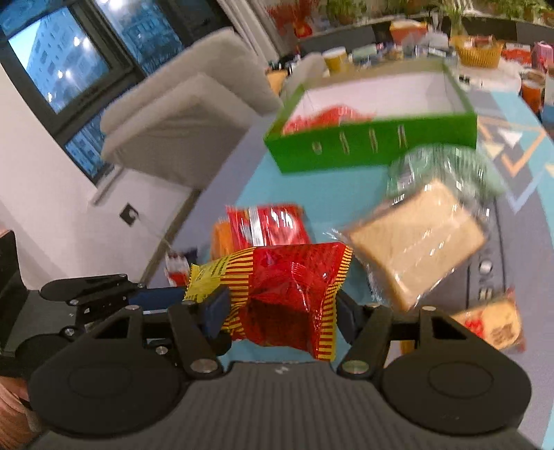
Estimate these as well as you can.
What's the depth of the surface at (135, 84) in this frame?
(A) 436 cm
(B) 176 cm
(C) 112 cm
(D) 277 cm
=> C
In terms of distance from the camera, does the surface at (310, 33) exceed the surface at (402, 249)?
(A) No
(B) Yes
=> B
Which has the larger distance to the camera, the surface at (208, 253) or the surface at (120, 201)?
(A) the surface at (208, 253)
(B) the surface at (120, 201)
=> B
